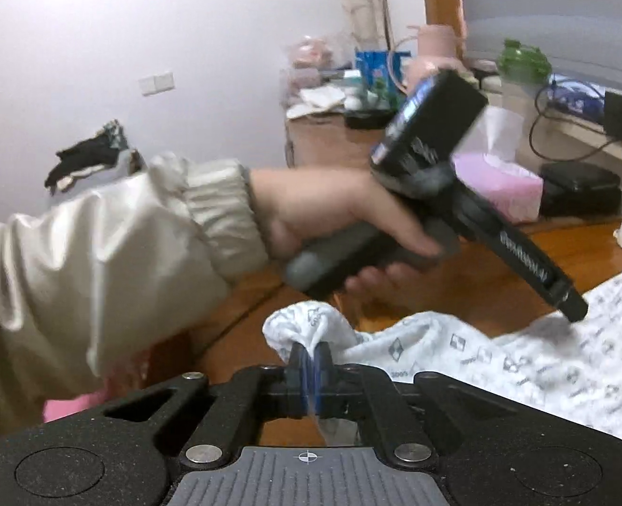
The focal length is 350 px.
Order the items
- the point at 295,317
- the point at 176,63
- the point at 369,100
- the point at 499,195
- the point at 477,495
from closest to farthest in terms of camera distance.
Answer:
the point at 477,495 → the point at 295,317 → the point at 499,195 → the point at 369,100 → the point at 176,63

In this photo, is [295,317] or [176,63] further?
[176,63]

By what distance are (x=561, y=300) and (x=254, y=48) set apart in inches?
61.29

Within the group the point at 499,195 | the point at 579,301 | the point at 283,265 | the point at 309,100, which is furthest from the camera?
the point at 309,100

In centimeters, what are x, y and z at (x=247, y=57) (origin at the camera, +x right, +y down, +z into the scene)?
(-27.3, -85.2, 139.4)

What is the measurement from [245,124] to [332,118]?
680mm

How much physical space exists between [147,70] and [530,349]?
5.598 feet

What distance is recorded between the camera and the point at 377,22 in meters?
1.09

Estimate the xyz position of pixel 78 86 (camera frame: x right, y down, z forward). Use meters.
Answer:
(-1.099, -0.802, 1.316)

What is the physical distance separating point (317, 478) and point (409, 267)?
0.20 m

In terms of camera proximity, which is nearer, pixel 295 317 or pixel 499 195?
pixel 295 317

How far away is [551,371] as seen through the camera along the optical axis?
0.19 metres

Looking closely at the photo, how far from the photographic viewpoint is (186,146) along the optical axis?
1.56 meters

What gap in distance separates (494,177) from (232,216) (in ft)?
0.92

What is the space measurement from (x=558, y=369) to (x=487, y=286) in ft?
0.38

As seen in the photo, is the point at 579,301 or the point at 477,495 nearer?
the point at 477,495

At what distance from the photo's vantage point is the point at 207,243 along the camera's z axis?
0.22 metres

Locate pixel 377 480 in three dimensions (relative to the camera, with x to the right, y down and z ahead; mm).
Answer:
(11, 37, 50)

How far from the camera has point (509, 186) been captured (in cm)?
33.9

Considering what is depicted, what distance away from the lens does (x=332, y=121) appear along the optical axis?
0.95m

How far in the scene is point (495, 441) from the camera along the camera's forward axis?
0.179ft

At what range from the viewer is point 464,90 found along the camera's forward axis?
0.18 meters

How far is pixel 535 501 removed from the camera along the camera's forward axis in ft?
0.12
